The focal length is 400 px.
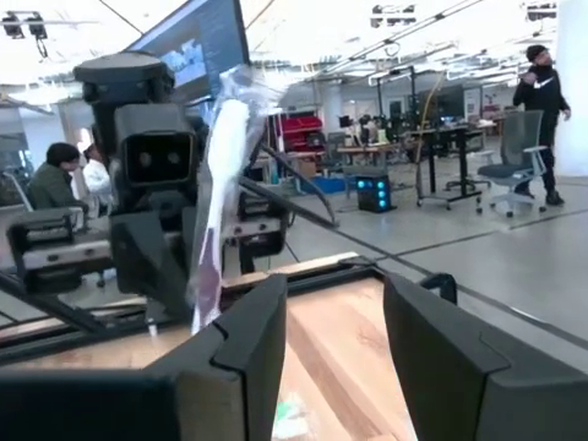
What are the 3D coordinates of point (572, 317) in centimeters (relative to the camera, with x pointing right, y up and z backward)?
(153.5, -53.6, -215.4)

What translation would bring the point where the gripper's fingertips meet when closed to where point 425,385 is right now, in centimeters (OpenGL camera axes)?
(1.5, -1.4, 3.0)

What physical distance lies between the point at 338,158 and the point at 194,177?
550.2 centimetres

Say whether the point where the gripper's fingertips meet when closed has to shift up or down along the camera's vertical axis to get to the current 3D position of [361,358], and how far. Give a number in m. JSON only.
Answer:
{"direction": "down", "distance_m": 0.160}

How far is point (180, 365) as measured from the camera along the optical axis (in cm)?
5.9

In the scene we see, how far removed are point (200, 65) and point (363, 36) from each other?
4962mm

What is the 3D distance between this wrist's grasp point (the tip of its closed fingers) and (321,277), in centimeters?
67.1

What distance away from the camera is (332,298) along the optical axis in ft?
2.346

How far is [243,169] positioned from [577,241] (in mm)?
3872

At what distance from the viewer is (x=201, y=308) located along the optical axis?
206 mm

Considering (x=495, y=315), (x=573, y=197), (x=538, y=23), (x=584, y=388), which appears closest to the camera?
(x=584, y=388)

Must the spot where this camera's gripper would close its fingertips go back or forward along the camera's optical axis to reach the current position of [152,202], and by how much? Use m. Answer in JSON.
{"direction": "forward", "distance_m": 0.163}

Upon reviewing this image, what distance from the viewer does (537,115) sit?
158.11 inches

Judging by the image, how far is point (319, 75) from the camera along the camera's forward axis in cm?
550.8

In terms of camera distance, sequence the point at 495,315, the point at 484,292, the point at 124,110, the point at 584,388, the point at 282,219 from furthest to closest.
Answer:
the point at 484,292 → the point at 495,315 → the point at 282,219 → the point at 124,110 → the point at 584,388

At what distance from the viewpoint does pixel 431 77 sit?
215.60 inches

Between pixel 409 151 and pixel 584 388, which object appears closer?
pixel 584 388

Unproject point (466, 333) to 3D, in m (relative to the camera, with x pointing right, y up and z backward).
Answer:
(0.031, -0.020, -0.070)

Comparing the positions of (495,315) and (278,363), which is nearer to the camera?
(278,363)

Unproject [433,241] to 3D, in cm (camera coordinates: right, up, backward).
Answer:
(128.7, -19.9, -366.5)

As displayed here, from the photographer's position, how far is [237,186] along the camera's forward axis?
0.176 metres

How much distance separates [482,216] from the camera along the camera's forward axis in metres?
4.290

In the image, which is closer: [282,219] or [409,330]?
[409,330]

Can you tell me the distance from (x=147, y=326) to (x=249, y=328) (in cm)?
65.3

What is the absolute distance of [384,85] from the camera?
18.306 ft

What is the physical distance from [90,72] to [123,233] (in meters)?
0.129

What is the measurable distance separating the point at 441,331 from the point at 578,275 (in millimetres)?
3237
